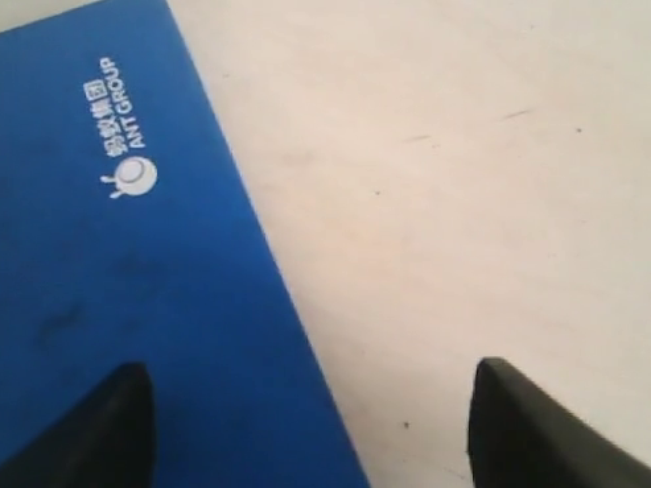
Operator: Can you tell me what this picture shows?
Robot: A flat blue item printed with a white Ant Group logo lies on a pale, lightly marked surface, with two dark gripper fingers showing at the bottom.
Operator: Looking at this photo, what's the depth of the blue cover at (53, 302)? Round it. Reply in plain English.
Robot: Estimated at 0.13m.
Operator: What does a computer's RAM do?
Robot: RAM temporarily holds the data and programs a computer is currently using so they can be reached quickly.
Operator: Quick one: depth of the point at (604, 213)? Round it. Reply in plain English.
Robot: About 0.17m from the camera.
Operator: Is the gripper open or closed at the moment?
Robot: The gripper is open, with its two dark fingers apart.
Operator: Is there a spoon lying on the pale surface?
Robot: No, there is no spoon on the surface.
